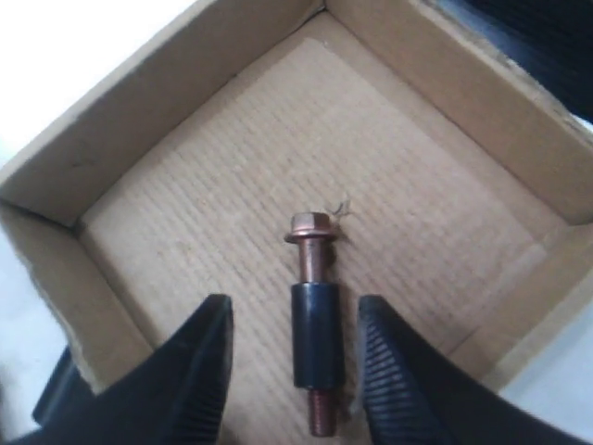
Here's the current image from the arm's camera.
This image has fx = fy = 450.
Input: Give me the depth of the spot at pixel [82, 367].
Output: about 14.6 centimetres
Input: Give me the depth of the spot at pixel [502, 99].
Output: about 16.0 centimetres
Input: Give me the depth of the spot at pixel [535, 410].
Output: about 15.8 centimetres
